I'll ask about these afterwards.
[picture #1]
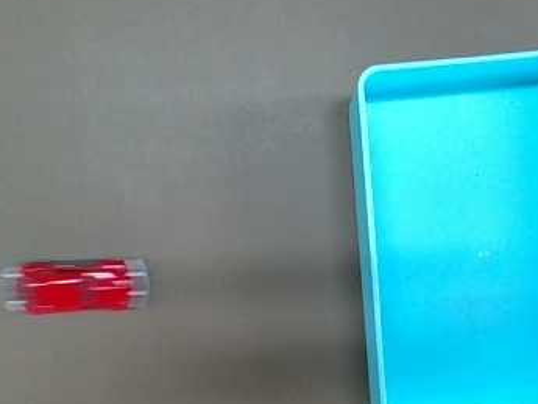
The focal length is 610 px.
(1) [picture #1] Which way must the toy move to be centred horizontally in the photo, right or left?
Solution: right
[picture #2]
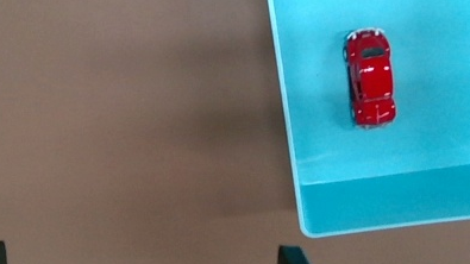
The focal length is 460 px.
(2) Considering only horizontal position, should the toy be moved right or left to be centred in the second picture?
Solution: left
